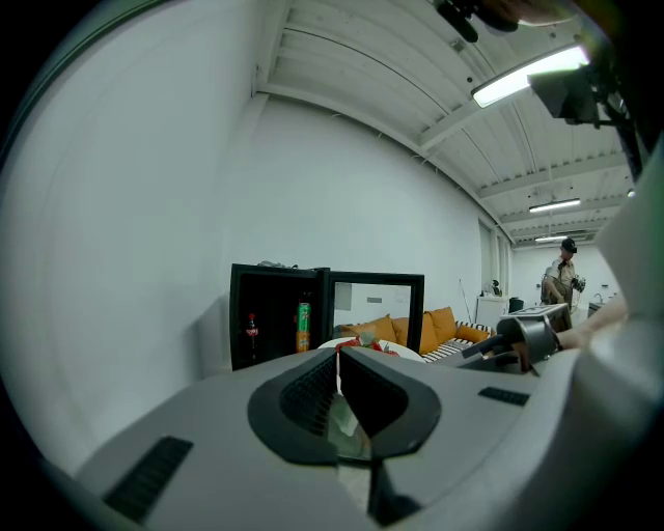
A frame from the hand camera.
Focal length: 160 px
Operator: Quick one: depth of the surface at (x=407, y=388)? (in centimetres) Digits only.
Robot: 5.1
